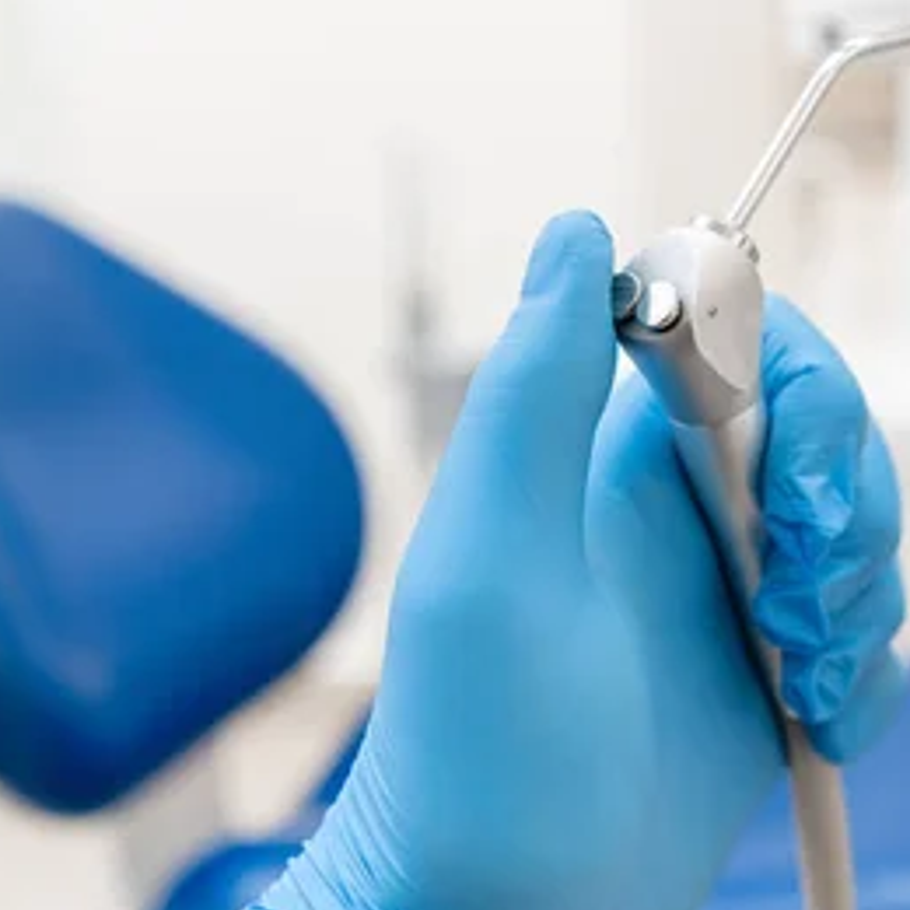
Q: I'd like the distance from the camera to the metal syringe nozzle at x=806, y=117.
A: 696 millimetres.
